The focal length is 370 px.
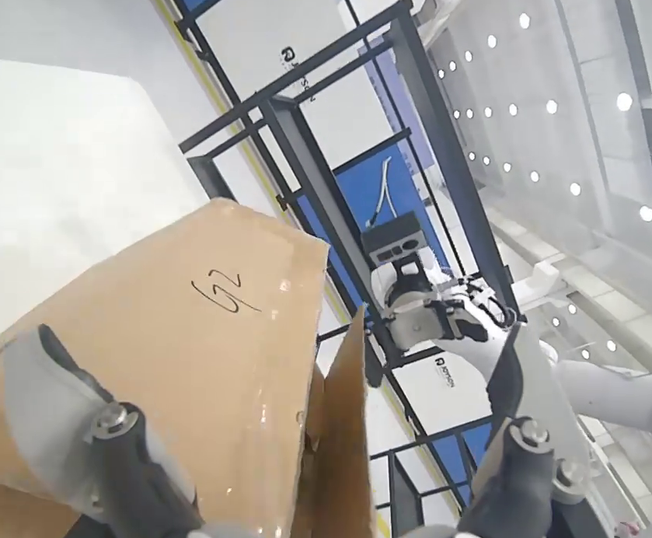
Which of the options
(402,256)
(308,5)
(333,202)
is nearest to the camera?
(402,256)

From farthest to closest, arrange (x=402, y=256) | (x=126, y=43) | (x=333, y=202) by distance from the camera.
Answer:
(x=126, y=43) > (x=333, y=202) > (x=402, y=256)

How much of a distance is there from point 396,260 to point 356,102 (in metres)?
2.76

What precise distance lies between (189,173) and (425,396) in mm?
3653

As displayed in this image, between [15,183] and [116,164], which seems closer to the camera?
[15,183]

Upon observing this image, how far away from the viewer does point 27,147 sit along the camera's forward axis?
391mm

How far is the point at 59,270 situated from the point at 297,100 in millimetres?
970

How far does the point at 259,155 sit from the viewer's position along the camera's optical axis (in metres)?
3.10

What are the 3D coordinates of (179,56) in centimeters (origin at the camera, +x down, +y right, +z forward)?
(-144.3, -99.9, 265.3)

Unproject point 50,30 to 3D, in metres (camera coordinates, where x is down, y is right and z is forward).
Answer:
(-0.960, -1.107, 1.525)

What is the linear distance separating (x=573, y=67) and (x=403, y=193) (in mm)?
3133

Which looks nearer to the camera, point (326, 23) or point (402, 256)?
point (402, 256)

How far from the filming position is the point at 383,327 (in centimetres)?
41.9

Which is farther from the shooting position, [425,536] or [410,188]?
[410,188]

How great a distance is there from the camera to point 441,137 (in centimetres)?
87.7

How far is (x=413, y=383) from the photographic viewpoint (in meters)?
3.73

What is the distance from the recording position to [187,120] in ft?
7.66

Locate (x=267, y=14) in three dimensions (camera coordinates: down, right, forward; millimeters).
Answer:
(-1785, -409, 2763)

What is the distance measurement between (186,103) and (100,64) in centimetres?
69.7

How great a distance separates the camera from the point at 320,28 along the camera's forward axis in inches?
109.27

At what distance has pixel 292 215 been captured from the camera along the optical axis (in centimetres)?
323.1

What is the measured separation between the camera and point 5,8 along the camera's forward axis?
133.9 centimetres

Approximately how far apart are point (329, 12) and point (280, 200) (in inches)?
53.18
